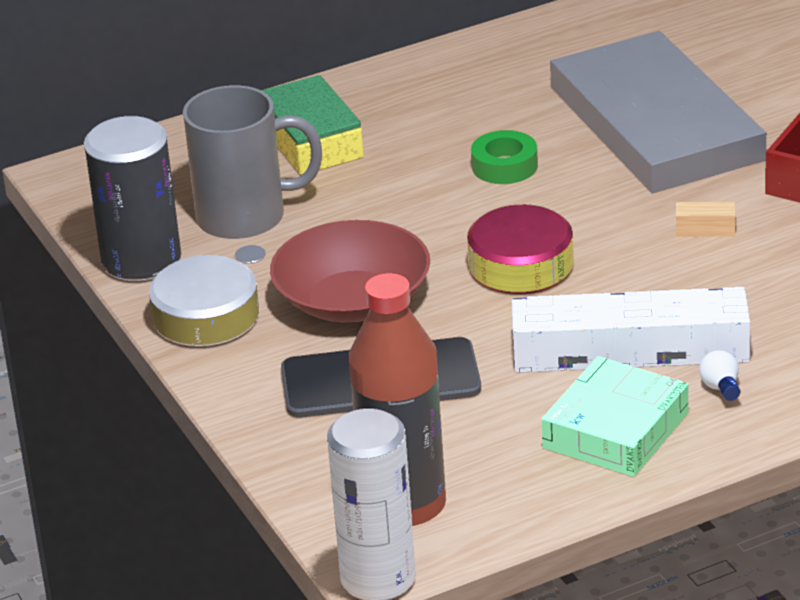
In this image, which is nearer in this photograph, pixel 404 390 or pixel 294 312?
pixel 404 390

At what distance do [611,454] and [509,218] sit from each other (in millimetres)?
296

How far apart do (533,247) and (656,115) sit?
229 mm

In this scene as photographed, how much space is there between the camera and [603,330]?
2228 millimetres

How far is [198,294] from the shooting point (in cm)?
230.4

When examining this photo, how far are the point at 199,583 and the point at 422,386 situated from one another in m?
0.95

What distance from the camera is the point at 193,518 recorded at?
2.90 m

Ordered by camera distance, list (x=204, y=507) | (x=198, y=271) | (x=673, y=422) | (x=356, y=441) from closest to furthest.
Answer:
(x=356, y=441), (x=673, y=422), (x=198, y=271), (x=204, y=507)

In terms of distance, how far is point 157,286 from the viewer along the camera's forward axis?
2.32 meters

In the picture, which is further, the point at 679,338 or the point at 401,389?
the point at 679,338

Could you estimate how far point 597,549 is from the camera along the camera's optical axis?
2.10m

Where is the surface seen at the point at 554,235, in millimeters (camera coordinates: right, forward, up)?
(123, 2341, 51)

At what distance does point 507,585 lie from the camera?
207.6 cm

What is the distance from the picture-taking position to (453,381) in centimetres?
223.4

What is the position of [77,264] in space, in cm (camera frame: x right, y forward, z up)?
(-26.5, 241.3, 2.9)

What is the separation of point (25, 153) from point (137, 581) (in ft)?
1.70

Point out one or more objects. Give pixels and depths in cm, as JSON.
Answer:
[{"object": "bowl", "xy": [344, 266], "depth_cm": 237.4}]

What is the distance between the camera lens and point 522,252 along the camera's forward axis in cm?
232.4
